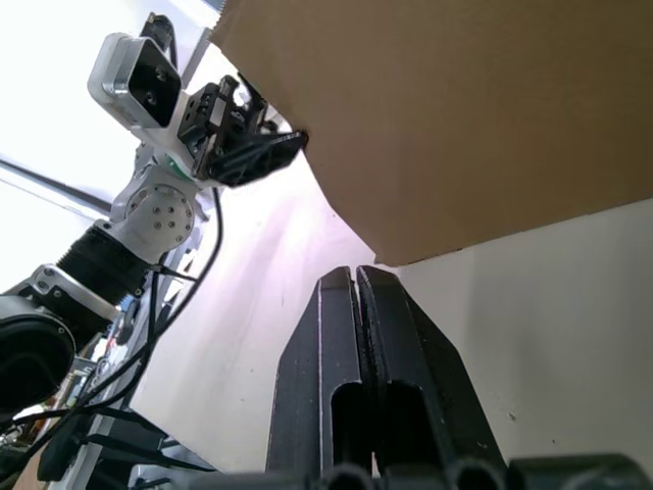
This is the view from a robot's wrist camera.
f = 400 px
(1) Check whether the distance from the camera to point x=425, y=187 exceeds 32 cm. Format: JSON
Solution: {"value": false}
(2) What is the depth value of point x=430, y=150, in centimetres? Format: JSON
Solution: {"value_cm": 16.4}
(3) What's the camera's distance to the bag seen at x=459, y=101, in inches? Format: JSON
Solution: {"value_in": 5.6}
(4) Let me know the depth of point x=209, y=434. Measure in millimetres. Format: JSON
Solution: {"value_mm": 319}
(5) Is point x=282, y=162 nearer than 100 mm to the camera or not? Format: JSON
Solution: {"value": false}
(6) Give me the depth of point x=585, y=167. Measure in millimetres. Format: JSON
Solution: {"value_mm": 144}
